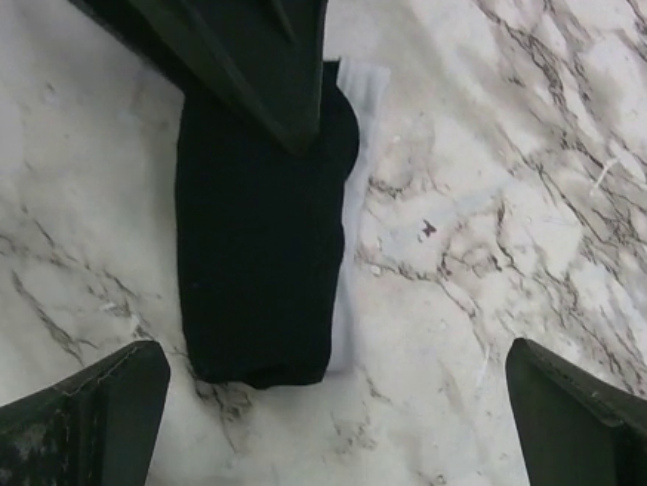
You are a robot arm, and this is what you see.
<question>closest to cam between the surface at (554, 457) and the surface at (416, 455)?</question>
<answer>surface at (554, 457)</answer>
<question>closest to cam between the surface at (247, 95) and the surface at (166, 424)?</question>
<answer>surface at (247, 95)</answer>
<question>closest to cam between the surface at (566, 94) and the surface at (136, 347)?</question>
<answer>surface at (136, 347)</answer>
